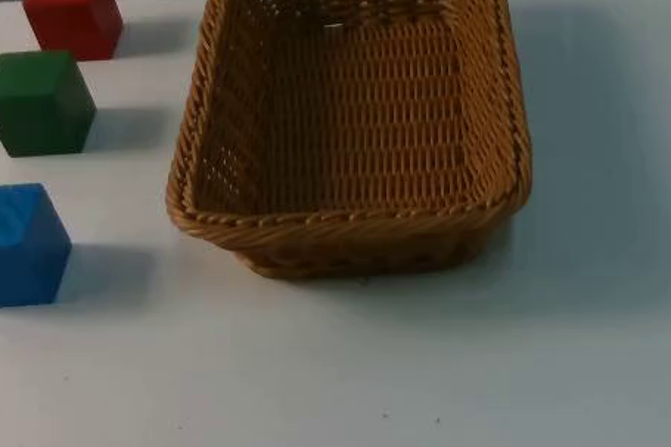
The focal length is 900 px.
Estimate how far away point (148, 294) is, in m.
0.53
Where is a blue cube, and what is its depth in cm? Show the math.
Position in the image: (18, 239)
Edges: (19, 185), (19, 304)
Apparent size = 304 - 185 = 119 px
True size ≈ 6.8 cm
Distance = focal length * true size / apparent size = 900 * 6.8 / 119 = 51.4 cm
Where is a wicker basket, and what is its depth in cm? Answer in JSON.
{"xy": [353, 143], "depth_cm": 59.7}
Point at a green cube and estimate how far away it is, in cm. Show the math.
Position in the image: (34, 98)
Edges: (34, 52), (40, 154)
Apparent size = sqrt((40 - 34)^2 + (154 - 52)^2) = 102 px
True size ≈ 6.7 cm
Distance = focal length * true size / apparent size = 900 * 6.7 / 102 = 59.1 cm
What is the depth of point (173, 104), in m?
0.64
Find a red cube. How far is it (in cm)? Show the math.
Position in the image: (71, 6)
Edges: (29, 17), (119, 11)
Apparent size = sqrt((119 - 29)^2 + (17 - 11)^2) = 90 px
True size ≈ 6.5 cm
Distance = focal length * true size / apparent size = 900 * 6.5 / 90 = 65.0 cm
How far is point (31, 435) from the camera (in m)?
0.47
